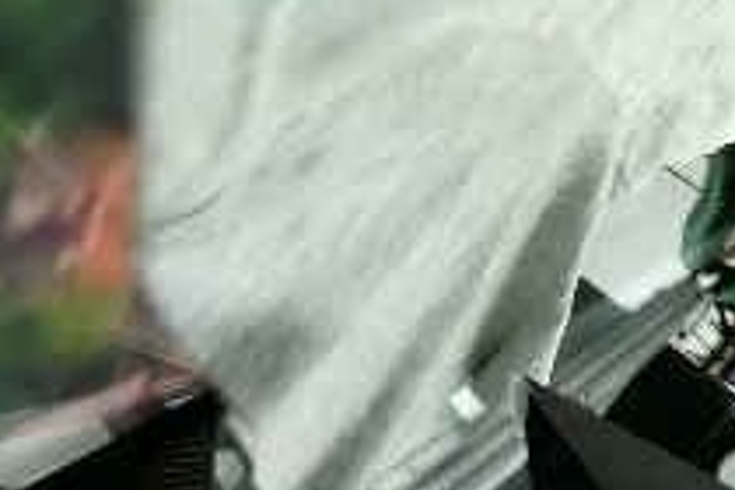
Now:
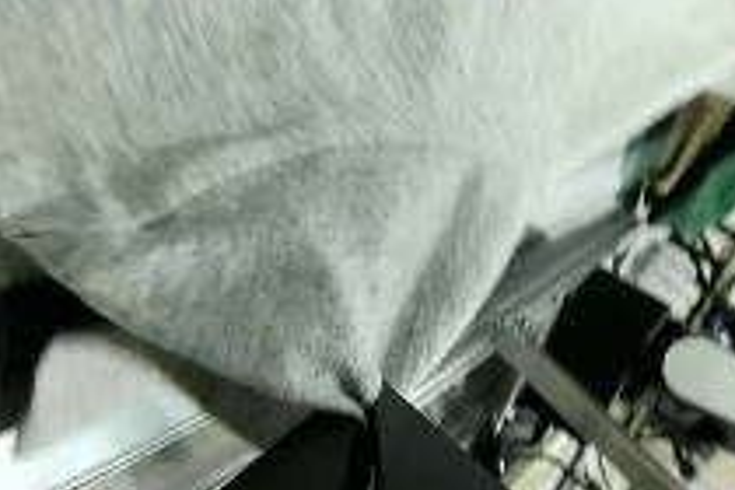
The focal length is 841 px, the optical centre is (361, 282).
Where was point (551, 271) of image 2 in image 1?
[621, 344]
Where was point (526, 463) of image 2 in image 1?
out of view
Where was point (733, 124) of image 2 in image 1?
out of view
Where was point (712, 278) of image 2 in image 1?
out of view
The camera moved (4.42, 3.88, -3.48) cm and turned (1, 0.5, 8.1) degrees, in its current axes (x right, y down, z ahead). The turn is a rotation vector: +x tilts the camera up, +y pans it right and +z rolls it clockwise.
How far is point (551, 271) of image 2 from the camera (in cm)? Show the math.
Same point in image 1: (621, 344)
Lens distortion: small
Without the rotation = (621, 344) rotated by (-1, -0.5, -8.1) degrees = (620, 322)
Parallax in x = 620 − 551 = 69 px
Pixels from centre = 620 − 361 = 259 px
Depth = (focal length × move right − pixels from centre × move ahead) ÷ parallax = (841 × 4.42 − 259 × (-3.48)) ÷ 69 = (3717.22 − (-901.32)) ÷ 69 = 4618.54 ÷ 69 = 66.9 cm
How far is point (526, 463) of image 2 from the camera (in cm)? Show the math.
Same point in image 1: out of view, so can't triangulate
Depth ≈ 90.8 cm
